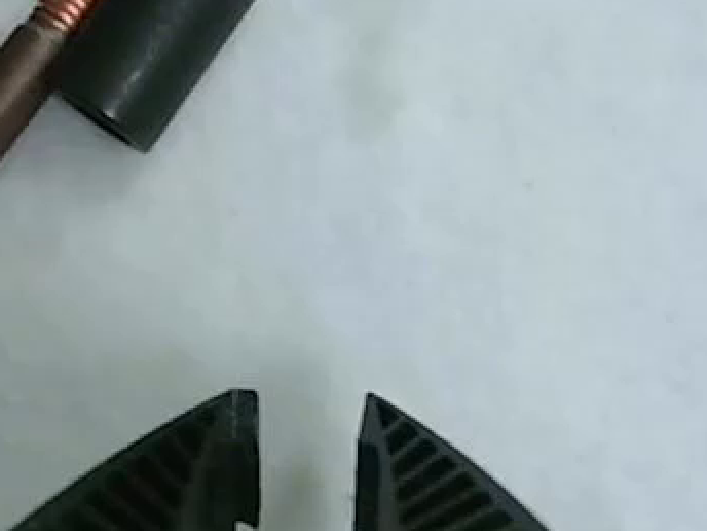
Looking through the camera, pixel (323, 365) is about 5 inches away.
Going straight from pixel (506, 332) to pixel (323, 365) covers 1 inch.
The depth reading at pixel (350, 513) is 5 inches.
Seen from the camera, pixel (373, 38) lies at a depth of 6 inches.
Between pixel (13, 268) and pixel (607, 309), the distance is 4 inches.
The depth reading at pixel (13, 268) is 6 inches.
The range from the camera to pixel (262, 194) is 6 inches.
